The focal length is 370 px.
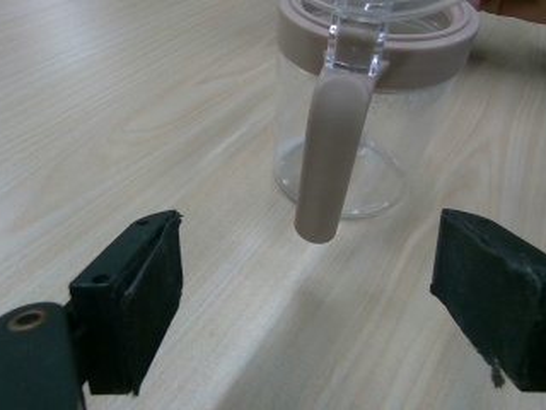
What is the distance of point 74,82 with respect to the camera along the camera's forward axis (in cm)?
27.7

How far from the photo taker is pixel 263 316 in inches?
6.22

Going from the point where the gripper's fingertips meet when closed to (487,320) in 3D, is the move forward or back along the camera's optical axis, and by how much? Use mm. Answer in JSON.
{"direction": "back", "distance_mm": 36}

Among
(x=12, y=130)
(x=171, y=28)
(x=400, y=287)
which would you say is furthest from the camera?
(x=171, y=28)

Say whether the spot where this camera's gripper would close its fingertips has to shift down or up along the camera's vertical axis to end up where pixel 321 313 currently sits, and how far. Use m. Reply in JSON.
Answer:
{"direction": "down", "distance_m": 0.039}

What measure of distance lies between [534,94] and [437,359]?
245 mm

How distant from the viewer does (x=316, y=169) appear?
5.18 inches

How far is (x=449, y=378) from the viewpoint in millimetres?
142

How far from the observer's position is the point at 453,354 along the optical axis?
5.85 inches

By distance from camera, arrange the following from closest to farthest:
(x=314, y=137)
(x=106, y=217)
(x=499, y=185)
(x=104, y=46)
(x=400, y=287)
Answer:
(x=314, y=137) < (x=400, y=287) < (x=106, y=217) < (x=499, y=185) < (x=104, y=46)

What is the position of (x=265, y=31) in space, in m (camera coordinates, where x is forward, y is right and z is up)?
(0.346, -0.007, 0.162)

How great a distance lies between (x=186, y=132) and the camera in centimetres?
24.0

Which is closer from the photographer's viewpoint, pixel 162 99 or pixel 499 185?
pixel 499 185

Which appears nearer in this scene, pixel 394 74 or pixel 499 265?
pixel 499 265

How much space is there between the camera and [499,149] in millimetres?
237

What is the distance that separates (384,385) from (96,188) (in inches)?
6.79

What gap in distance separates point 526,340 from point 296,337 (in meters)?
0.10

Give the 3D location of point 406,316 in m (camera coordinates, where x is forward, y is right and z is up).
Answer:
(0.159, 0.058, -0.049)

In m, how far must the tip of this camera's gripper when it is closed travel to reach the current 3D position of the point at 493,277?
0.05

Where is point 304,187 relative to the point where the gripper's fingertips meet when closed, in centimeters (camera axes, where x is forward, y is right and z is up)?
(2.6, 0.0, 1.4)

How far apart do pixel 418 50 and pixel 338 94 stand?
3.5 centimetres

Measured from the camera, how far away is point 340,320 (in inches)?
6.20

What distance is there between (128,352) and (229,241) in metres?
0.12

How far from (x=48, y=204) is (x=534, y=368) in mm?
214

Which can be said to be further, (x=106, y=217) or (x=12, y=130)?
(x=12, y=130)

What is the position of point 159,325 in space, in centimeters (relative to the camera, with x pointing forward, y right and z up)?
(8.4, -2.5, -2.7)

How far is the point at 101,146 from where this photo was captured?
0.749 feet
